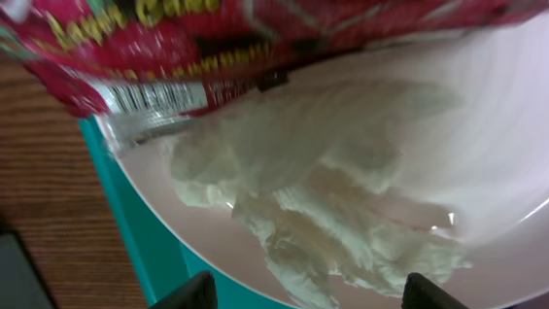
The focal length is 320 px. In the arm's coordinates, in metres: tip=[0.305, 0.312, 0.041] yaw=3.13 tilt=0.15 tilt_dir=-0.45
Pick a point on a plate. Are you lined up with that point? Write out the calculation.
Plate: pixel (512, 159)
Spot straight below the gripper: (322, 220)
Gap right in the picture ≈ 0.068 m
Gap up in the picture ≈ 0.032 m
Picture right, in the arm's axes = (cos(yaw), sin(yaw)) = (cos(3.13), sin(3.13)) = (-1.000, 0.012)
Picture up, in the arm's axes = (-sin(yaw), cos(yaw)) = (-0.012, -1.000)
Move = gap right * picture right + gap up * picture up = 0.068 * (-1.000, 0.012) + 0.032 * (-0.012, -1.000) = (-0.068, -0.031) m
New position = tip + move = (0.305, 0.312) + (-0.068, -0.031) = (0.237, 0.281) m
Distance to move = sqrt((-0.068)^2 + (-0.031)^2) = 0.075 m
Lined up (within 0.02 m)? 0.075 >= 0.02, so no
